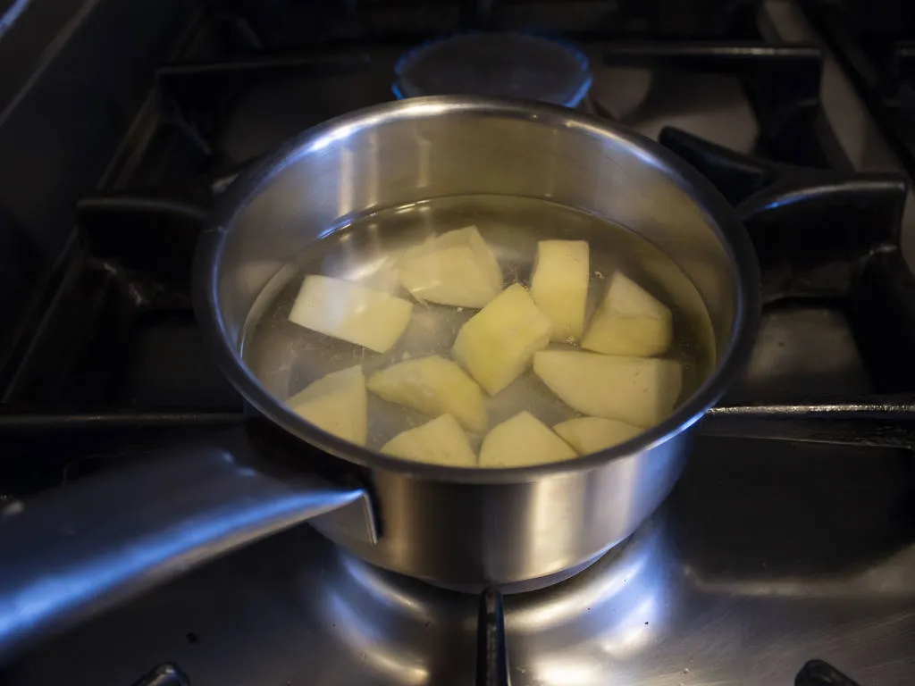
does the camera sit more than 20 centimetres from the pot interior
Write 1 for yes and 0 for no.
Answer:
1
Tell me whether the diced potato seen at (612, 385) is closer to the camera than the stove burner cap. Write 1 for yes and 0 for no.
Answer:
1
what depth is the spot at (338, 231) at
Answer in centimeters. Just the number.
Answer:
46.3
Find the real distance, not the image one, between the pot interior seen at (456, 188) and the diced potato seen at (612, 385). Answer in centimeters. Just the number.
Answer:
10.1
